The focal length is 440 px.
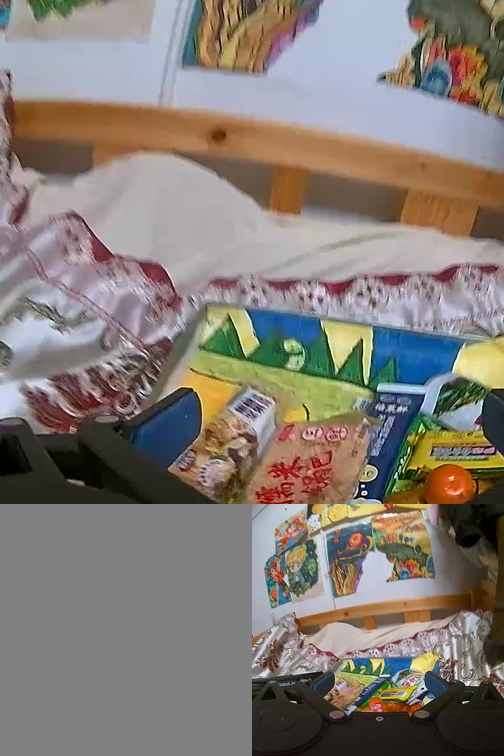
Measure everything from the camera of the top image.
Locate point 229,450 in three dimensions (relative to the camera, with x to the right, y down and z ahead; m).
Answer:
(-0.020, 0.135, 0.282)

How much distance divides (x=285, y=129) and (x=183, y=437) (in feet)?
1.65

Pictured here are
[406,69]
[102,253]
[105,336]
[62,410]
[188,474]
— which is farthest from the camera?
[406,69]

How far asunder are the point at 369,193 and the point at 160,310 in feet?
1.11

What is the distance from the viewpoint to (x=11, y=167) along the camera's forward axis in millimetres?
506

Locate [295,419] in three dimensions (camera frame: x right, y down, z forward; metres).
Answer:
(0.033, 0.138, 0.345)

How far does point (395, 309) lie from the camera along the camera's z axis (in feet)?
1.57

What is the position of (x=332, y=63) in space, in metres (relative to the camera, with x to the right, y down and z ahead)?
(0.107, -0.276, 0.592)

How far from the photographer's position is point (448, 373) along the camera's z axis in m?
0.38

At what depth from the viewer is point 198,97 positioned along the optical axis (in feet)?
2.02

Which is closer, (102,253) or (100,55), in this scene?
(102,253)

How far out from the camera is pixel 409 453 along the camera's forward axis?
0.955 ft

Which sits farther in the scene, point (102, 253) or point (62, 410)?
point (102, 253)

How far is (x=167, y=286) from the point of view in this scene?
1.483 feet

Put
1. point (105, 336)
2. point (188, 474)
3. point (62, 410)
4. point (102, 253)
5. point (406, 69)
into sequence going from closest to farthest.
point (188, 474) < point (62, 410) < point (105, 336) < point (102, 253) < point (406, 69)

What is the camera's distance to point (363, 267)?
0.52 meters

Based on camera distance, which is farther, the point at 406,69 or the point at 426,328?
the point at 406,69

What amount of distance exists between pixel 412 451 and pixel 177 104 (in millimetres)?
545

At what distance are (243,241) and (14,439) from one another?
0.45 m

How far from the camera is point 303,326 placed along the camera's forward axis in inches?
17.15

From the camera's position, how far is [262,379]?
1.286ft

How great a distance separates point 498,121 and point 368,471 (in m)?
0.59

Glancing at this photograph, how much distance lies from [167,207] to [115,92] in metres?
0.23
